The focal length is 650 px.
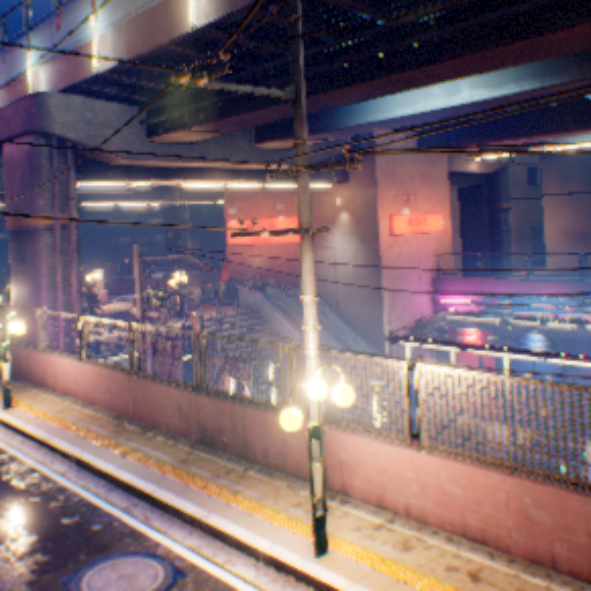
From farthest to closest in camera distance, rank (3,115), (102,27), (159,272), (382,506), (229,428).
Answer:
(159,272)
(3,115)
(102,27)
(229,428)
(382,506)

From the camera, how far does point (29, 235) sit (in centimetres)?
2231

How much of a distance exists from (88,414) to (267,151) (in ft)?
52.2

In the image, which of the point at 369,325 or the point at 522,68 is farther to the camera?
the point at 369,325

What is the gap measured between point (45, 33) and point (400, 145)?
19.1m

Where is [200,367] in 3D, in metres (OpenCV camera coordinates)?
(-1.90, 1.34, 12.88)

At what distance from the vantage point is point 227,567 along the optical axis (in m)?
8.94

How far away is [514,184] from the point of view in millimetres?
56228

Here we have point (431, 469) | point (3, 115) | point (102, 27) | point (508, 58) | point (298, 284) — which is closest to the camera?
point (431, 469)

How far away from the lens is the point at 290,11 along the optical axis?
922cm

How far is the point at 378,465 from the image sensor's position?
1002cm

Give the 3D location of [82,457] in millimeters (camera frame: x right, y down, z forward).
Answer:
(-4135, 3038, 12636)

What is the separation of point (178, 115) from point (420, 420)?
15.8 meters

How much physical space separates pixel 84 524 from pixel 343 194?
26393 millimetres

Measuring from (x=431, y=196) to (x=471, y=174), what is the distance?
268 inches

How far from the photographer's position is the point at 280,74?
18509mm

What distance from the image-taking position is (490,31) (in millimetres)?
13962

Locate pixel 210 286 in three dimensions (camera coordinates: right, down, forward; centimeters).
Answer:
(-482, -70, 3618)

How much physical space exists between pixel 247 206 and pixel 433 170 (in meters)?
11.2

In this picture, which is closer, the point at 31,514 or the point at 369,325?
the point at 31,514

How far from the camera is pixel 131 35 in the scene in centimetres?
1771

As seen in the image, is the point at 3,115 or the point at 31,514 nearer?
the point at 31,514

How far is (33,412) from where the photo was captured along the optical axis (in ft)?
52.2
